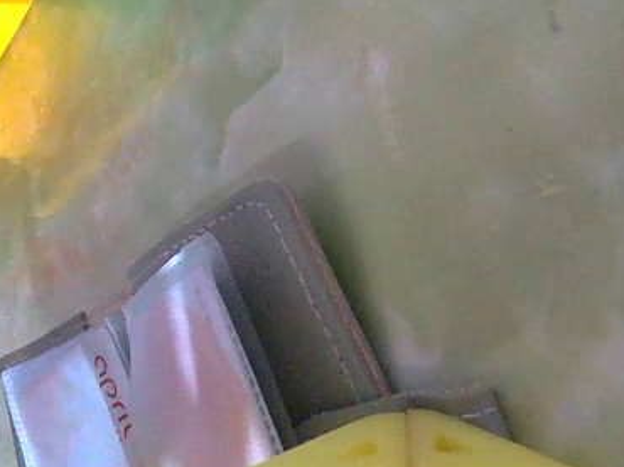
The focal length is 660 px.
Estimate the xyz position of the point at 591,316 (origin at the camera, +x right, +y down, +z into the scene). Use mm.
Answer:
(33, 10, 75)

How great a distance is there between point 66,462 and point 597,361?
5.57 inches

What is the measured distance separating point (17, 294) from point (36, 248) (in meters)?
0.026

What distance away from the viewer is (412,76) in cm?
9.0

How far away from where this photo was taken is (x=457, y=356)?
0.092 metres

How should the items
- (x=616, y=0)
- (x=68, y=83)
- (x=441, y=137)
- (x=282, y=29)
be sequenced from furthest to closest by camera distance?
(x=68, y=83) → (x=282, y=29) → (x=441, y=137) → (x=616, y=0)

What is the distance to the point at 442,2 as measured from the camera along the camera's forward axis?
0.275ft

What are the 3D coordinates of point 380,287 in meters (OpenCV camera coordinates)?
(0.011, 0.008, 0.101)

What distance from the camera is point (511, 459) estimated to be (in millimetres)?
74

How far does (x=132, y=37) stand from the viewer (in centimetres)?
14.6

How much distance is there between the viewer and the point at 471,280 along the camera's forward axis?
88 mm

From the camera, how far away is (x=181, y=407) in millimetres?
124

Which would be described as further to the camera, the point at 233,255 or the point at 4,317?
the point at 4,317

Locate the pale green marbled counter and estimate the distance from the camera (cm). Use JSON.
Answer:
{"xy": [611, 118], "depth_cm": 6.9}

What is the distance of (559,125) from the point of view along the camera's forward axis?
0.074 m

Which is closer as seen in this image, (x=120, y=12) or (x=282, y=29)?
(x=282, y=29)

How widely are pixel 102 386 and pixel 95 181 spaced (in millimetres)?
50
